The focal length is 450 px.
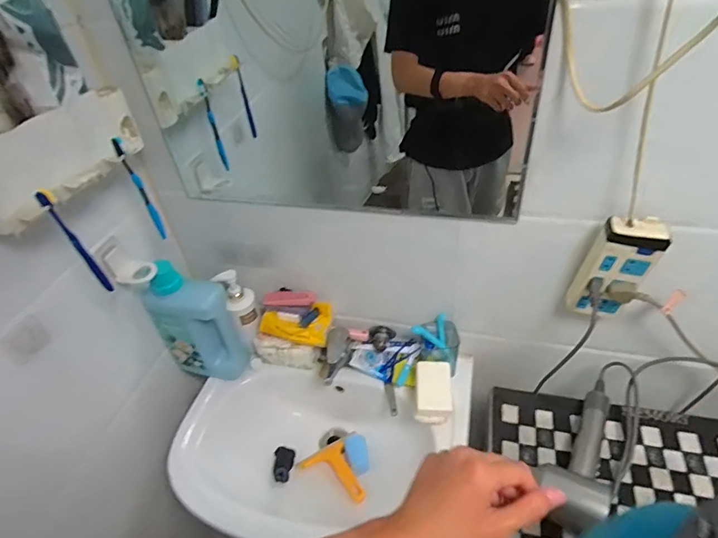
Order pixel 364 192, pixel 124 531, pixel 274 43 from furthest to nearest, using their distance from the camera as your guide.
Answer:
1. pixel 364 192
2. pixel 274 43
3. pixel 124 531

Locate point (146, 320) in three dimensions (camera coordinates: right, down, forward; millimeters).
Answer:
(-438, 106, 925)

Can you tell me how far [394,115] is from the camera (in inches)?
86.80

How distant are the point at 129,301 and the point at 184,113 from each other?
37.8 cm

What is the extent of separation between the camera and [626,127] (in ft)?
1.929

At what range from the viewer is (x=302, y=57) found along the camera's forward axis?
1.444 meters

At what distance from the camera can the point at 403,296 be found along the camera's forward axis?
3.187 feet

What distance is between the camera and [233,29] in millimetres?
985

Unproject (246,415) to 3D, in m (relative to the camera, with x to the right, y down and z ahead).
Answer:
(-0.245, 0.319, 0.975)

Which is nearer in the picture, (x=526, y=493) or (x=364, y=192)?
(x=526, y=493)

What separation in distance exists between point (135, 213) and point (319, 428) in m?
0.598

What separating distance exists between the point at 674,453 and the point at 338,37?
159.1 cm

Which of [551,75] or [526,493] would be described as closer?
[526,493]

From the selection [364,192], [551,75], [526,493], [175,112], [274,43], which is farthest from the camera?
[364,192]

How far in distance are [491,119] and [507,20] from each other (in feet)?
0.867

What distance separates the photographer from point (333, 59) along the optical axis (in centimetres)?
171.4

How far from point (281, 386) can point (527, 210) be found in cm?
63.8

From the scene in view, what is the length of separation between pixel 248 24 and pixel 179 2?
0.270m

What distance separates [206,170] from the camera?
1.060 metres

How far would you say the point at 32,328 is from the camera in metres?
0.664

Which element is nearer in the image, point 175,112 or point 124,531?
point 175,112

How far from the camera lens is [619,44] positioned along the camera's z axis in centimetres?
51.9

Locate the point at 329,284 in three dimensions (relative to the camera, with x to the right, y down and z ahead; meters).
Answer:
(-0.065, 0.035, 0.979)
